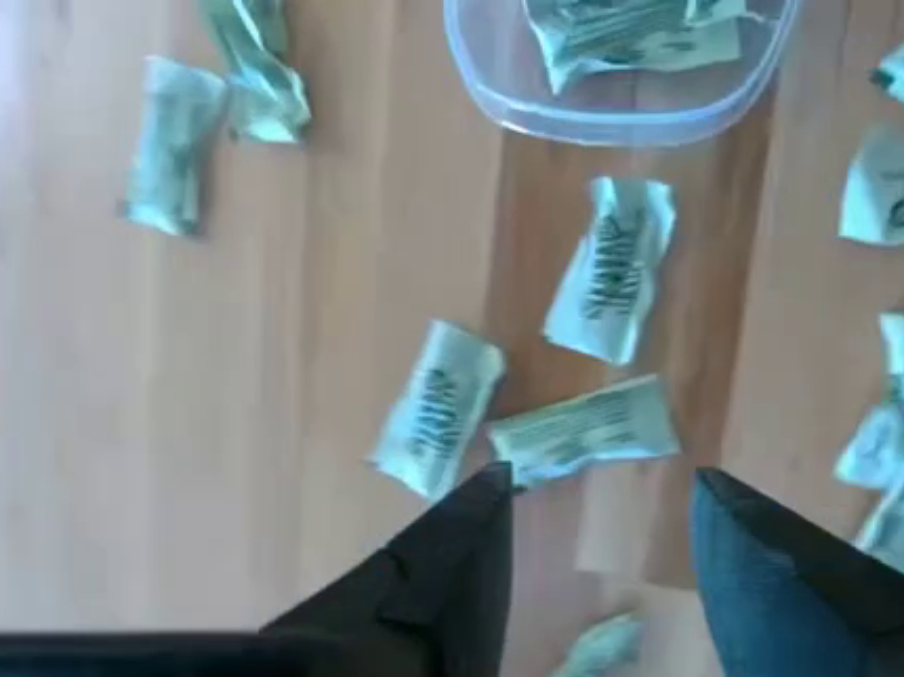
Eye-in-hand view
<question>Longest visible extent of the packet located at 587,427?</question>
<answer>Approximately 62 millimeters</answer>
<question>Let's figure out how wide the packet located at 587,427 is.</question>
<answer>Approximately 24 millimeters</answer>
